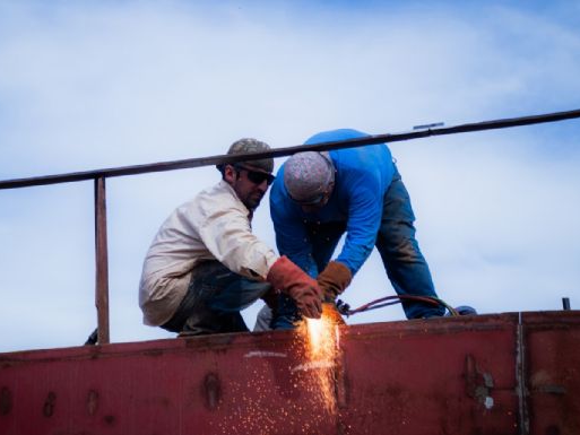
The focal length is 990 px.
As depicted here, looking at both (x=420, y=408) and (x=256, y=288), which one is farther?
(x=256, y=288)

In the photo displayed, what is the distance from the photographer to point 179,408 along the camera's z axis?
5050 mm

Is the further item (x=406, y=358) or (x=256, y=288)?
(x=256, y=288)

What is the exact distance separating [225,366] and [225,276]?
960mm

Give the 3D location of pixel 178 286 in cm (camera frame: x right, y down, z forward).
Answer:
(-66, 41, 581)

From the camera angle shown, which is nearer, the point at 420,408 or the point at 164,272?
the point at 420,408

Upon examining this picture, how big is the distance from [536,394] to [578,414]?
0.20 metres

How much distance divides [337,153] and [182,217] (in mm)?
1291

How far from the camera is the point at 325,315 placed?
5.08 metres

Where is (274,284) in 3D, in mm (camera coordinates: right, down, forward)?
(-80, 337, 5011)

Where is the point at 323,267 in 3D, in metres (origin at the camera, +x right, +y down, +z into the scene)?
(0.25, 0.36, 7.19)

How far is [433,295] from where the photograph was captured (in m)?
6.88

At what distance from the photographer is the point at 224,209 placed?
5475mm

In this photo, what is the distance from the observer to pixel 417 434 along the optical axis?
4.76 m

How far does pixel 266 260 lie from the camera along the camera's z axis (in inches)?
199

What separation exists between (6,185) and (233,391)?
71.4 inches

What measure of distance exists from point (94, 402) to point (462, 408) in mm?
1899

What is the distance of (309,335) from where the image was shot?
196 inches

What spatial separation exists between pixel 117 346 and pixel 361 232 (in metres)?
1.83

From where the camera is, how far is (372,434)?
4.82 m

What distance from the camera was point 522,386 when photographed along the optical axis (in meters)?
4.68
